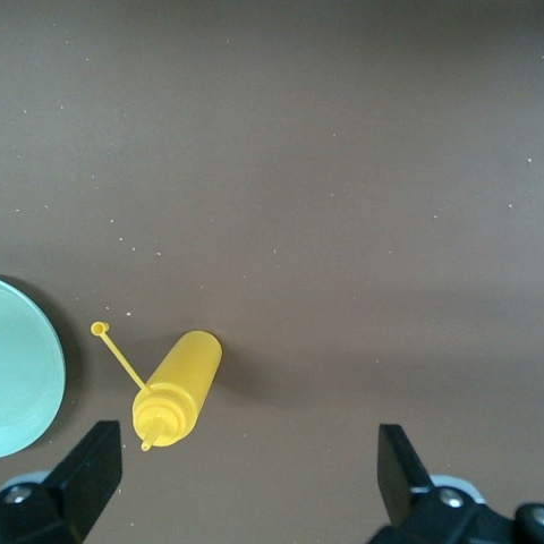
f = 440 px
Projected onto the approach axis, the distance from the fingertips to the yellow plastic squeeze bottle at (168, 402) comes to 133 mm.
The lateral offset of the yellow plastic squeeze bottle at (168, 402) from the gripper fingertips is 66 mm to the left.
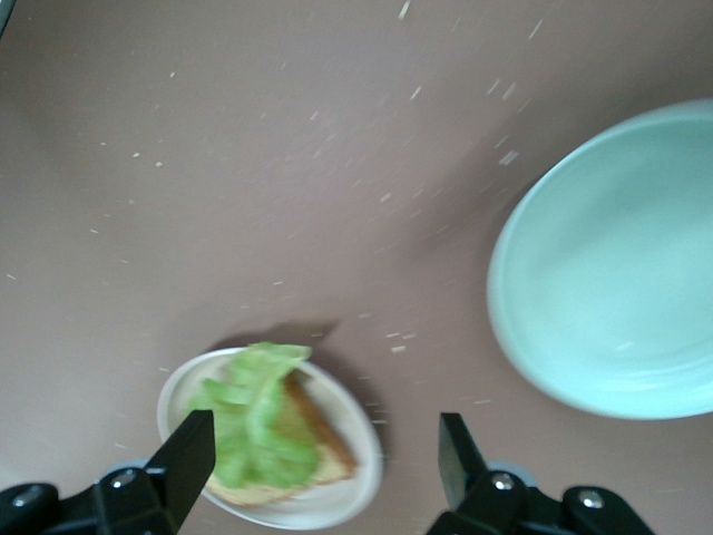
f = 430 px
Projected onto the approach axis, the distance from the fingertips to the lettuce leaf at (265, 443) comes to 203 mm.
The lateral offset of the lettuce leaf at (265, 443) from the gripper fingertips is 70 mm to the left.
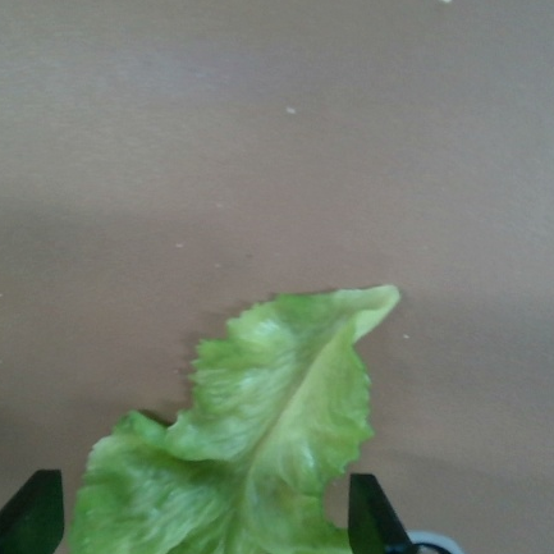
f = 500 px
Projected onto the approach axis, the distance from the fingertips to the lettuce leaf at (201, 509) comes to 9 mm.
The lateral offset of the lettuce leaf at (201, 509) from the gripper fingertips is 4 mm to the left.
